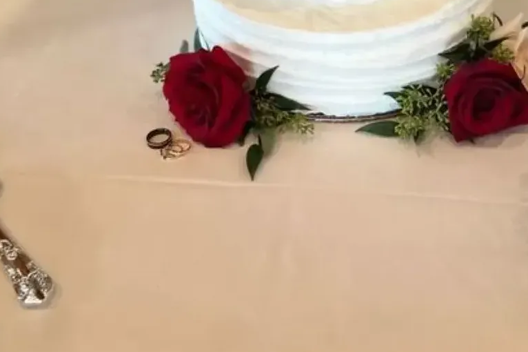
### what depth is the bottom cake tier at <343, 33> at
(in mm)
Approximately 1112 mm

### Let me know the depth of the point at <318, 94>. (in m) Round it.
Approximately 1.16 m

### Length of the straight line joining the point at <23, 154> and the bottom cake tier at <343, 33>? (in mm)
Approximately 304 mm

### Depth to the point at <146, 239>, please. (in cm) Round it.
Approximately 105 cm

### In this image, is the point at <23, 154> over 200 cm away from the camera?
No

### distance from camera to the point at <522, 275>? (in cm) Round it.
Approximately 100 cm

